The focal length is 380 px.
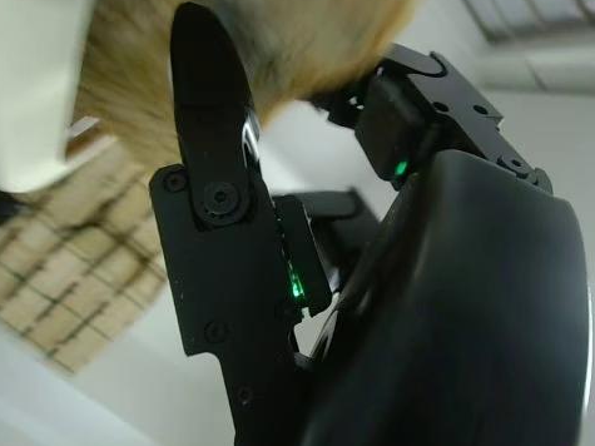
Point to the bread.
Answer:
(271,5)

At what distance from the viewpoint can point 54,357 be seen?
3603mm

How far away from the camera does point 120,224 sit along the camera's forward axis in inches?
138.92

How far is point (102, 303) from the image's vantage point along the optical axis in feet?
11.089

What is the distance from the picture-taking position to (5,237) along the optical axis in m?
3.200

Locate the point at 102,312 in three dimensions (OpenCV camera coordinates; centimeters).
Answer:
(-171.1, 79.0, 341.1)

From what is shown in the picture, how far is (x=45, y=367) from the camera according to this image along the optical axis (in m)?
3.661

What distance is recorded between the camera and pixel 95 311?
342.0 centimetres

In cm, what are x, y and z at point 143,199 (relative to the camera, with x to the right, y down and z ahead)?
(-135.1, -20.1, 343.9)

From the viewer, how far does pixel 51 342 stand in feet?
11.685

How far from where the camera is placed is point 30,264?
10.768 ft
